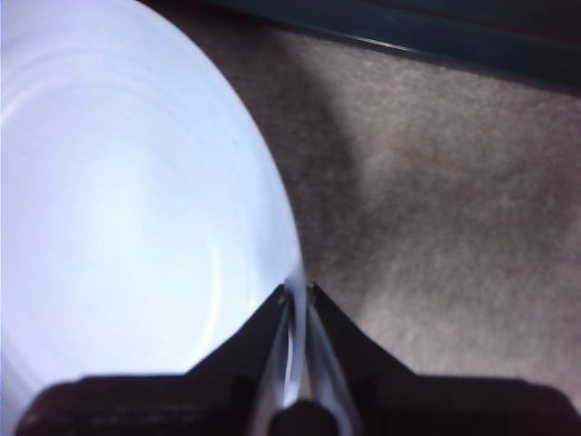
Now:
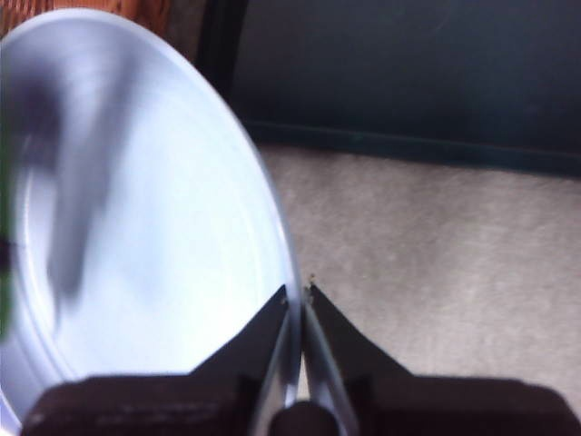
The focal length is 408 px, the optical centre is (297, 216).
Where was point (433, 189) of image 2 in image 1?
[360, 95]
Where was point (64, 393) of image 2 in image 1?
on the gripper
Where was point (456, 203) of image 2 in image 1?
[394, 122]
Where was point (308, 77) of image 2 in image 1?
out of view
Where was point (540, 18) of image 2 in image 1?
out of view
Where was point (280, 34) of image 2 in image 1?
out of view
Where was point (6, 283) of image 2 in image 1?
out of view
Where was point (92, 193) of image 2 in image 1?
out of view
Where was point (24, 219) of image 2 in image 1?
out of view
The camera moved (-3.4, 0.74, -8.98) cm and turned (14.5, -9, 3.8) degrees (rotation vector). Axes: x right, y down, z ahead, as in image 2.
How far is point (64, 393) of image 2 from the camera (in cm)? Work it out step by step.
Same point in image 1: it moves with the camera, so can't triangulate
Estimated depth ≈ 5.5 cm
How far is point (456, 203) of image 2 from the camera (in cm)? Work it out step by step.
Same point in image 1: (394, 122)
Lens distortion: small
With the camera's turn undone = (394, 122) rotated by (-14.5, 9, -3.8) degrees = (458, 217)
Shift in y = 217 − 203 = 14 px
Pixels from centre = 217 − 216 = 1 px
Depth = (focal length × move down − pixels from centre × move ahead) / shift = (408 × 0.74 − 1 × (-8.98)) / 14 = (301.92 − (-8.98)) / 14 = 310.9 / 14 = 22.2 cm
